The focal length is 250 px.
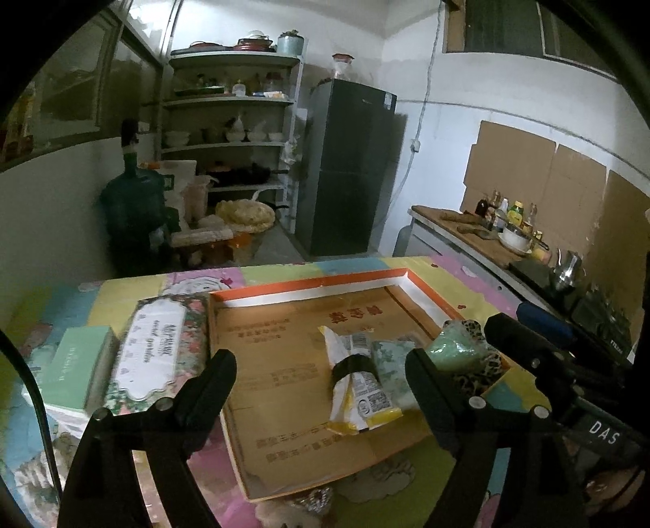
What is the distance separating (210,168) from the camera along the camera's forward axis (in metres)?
1.665

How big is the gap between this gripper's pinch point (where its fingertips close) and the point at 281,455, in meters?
0.110

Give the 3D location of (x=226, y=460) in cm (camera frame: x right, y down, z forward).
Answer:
(-7.6, 13.9, 14.8)

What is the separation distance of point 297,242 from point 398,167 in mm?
1132

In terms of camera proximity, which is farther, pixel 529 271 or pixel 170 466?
pixel 529 271

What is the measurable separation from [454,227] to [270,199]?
1.424m

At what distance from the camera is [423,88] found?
142.0 centimetres

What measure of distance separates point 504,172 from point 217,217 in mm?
1617

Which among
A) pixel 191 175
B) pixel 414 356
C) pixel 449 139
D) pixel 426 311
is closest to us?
pixel 414 356

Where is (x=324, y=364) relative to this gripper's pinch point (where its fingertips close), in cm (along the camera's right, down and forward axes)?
(0.2, 4.9, 11.6)

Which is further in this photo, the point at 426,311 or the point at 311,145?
the point at 311,145

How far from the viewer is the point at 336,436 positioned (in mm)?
181

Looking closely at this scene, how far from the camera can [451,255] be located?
997mm

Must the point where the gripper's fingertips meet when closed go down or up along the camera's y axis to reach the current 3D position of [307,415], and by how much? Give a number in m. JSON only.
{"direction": "down", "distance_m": 0.080}

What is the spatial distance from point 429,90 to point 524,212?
121.0 centimetres

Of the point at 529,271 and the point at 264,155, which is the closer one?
the point at 529,271

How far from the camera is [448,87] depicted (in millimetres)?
1212

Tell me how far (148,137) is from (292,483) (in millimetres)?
1785

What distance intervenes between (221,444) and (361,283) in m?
0.276

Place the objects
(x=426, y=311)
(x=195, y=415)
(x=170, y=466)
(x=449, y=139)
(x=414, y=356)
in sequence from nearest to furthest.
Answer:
(x=170, y=466) < (x=195, y=415) < (x=414, y=356) < (x=426, y=311) < (x=449, y=139)

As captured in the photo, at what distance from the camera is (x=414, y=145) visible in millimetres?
1678

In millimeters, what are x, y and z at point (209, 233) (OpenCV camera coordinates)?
(-429, -186, 857)

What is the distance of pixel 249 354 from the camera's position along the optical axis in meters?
0.242

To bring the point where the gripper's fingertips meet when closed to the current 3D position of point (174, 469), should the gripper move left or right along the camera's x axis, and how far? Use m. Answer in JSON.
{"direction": "left", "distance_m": 0.038}

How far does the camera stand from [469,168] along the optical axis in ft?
4.239

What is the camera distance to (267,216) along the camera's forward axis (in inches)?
45.52

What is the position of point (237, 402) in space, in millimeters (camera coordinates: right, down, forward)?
(-76, 106, 194)
